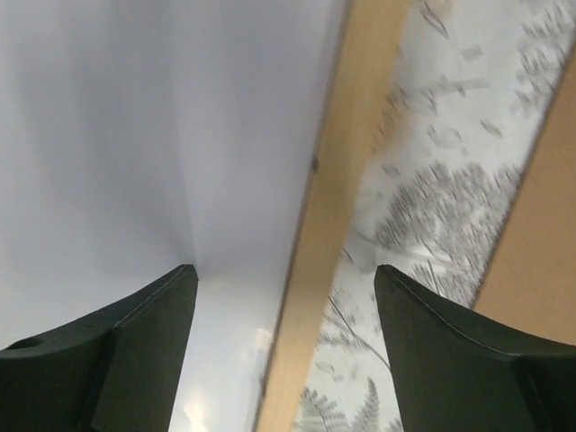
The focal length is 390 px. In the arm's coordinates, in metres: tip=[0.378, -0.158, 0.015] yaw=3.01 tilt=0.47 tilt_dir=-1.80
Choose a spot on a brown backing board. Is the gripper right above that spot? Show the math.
Brown backing board: pixel (372, 31)
Spot straight below the gripper: (287, 263)
Offset right in the picture ≈ 0.027 m
Offset up in the picture ≈ 0.083 m
Picture right, in the arm's axes = (cos(yaw), sin(yaw)) = (cos(3.01), sin(3.01)) = (-0.991, 0.131)
Picture up, in the arm's axes = (-sin(yaw), cos(yaw)) = (-0.131, -0.991)
Move = offset right × picture right + offset up × picture up = 0.027 × (-0.991, 0.131) + 0.083 × (-0.131, -0.991) = (-0.038, -0.079) m
New position = tip + move = (0.378, -0.158) + (-0.038, -0.079) = (0.340, -0.237) m
Length of the move = √((-0.038)² + (-0.079)²) = 0.088 m
Lined up (within 0.02 m)? 0.088 ≥ 0.02, so no
